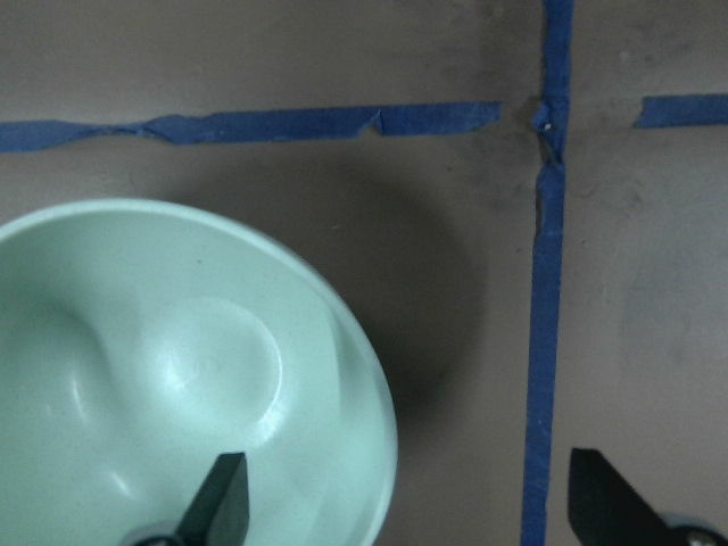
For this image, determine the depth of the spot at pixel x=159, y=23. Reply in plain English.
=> The estimated depth of the spot at pixel x=159, y=23 from the camera is 16.7 cm.
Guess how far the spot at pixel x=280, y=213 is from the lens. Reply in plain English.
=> From the look of it, the spot at pixel x=280, y=213 is 18.1 cm from the camera.
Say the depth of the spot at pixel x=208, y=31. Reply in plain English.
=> In this image, the depth of the spot at pixel x=208, y=31 is roughly 16.8 cm.
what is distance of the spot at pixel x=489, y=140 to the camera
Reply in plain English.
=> The spot at pixel x=489, y=140 is at a depth of 17.4 cm.
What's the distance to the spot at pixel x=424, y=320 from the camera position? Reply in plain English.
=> The image puts the spot at pixel x=424, y=320 at a depth of 18.9 cm.
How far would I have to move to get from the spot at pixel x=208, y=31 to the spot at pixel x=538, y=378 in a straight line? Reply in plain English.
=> As the crow flies, the spot at pixel x=208, y=31 to the spot at pixel x=538, y=378 is 16.5 cm.
